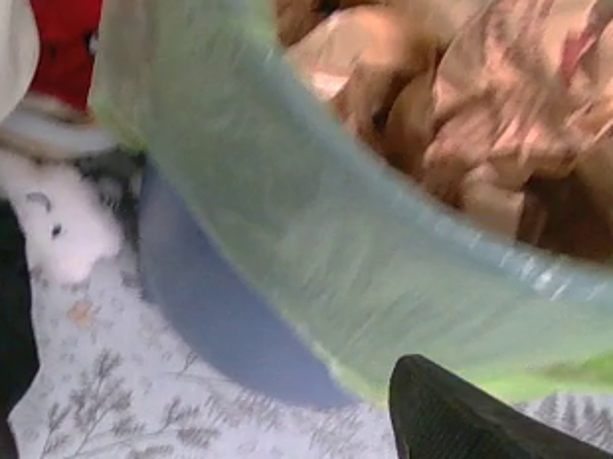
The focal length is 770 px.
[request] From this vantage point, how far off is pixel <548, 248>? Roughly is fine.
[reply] 34 centimeters
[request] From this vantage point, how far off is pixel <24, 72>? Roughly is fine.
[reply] 34 centimeters
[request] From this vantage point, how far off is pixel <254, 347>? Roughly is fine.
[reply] 36 centimeters
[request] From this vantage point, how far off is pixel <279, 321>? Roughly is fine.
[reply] 31 centimeters
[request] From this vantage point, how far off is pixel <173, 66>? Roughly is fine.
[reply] 25 centimeters
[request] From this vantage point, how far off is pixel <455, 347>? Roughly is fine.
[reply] 26 centimeters
